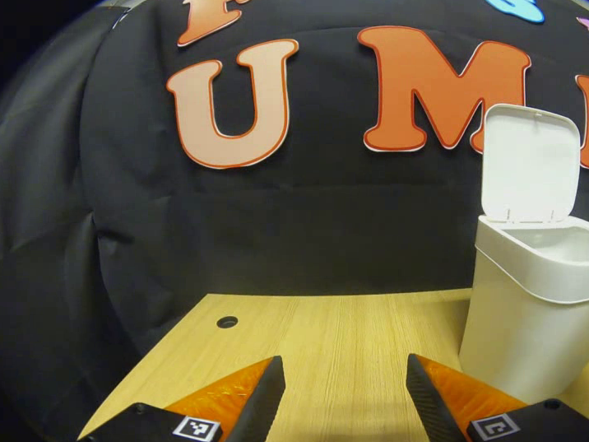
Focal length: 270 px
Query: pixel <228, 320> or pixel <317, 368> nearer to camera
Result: pixel <317, 368>
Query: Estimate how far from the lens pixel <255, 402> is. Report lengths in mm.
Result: ~87 mm
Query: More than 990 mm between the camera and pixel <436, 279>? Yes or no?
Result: no
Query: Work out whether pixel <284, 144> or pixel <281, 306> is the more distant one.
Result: pixel <281, 306>
